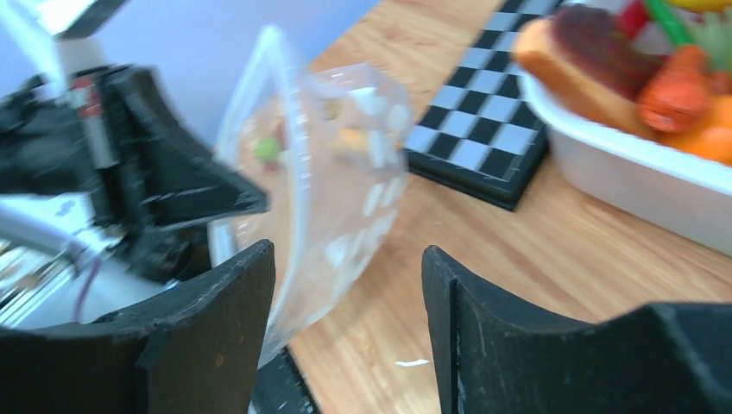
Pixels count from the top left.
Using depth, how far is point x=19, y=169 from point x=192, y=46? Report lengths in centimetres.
51 cm
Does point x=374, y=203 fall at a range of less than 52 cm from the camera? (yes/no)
Yes
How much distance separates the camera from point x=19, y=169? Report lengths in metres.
0.21 m
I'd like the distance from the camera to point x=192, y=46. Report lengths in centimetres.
64 cm
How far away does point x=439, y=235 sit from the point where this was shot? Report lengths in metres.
0.44 m
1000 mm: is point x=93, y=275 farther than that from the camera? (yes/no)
No
